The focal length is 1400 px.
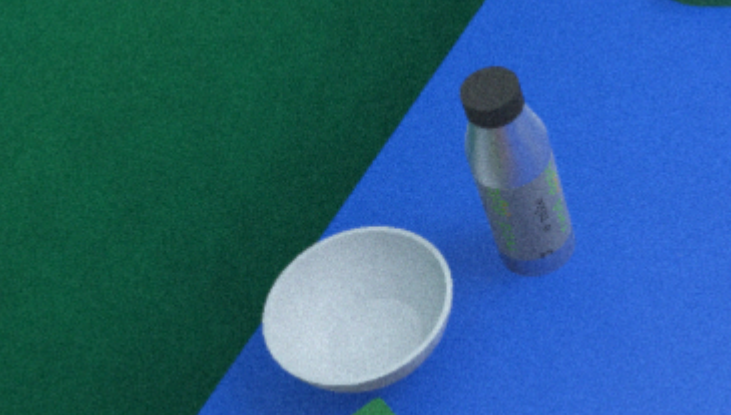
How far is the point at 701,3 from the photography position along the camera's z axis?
2.813 ft

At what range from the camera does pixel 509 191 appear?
0.708 metres

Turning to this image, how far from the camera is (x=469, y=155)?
27.84 inches

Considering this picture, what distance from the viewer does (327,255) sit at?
77.4 centimetres

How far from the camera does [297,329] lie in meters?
0.763
